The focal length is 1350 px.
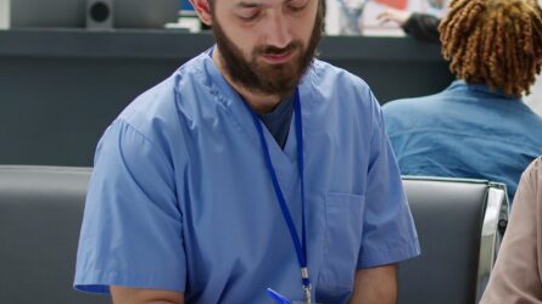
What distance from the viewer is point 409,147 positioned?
8.75 feet

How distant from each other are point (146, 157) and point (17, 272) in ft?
2.05

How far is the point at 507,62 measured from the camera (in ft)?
8.66

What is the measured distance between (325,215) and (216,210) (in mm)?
155

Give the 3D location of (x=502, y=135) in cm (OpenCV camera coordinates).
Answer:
(45, -3, 263)

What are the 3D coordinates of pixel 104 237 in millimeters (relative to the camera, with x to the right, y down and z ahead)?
(-221, 114, 1802)

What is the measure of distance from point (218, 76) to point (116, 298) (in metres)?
0.34

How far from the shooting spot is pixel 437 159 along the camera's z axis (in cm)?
264

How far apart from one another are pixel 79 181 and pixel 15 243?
0.15 meters

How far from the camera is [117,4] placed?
15.8ft

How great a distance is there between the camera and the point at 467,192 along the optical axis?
2230 mm

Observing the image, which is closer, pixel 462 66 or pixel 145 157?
pixel 145 157

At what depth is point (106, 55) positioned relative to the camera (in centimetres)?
454

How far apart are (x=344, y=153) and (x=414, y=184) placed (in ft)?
1.28

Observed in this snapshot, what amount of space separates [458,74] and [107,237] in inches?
43.3

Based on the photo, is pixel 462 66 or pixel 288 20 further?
pixel 462 66

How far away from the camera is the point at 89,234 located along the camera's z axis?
1823mm

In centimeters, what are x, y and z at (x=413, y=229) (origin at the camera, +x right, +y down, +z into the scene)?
(21, 11, 198)

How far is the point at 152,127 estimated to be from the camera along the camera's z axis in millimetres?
1845

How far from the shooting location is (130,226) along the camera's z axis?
5.89 feet
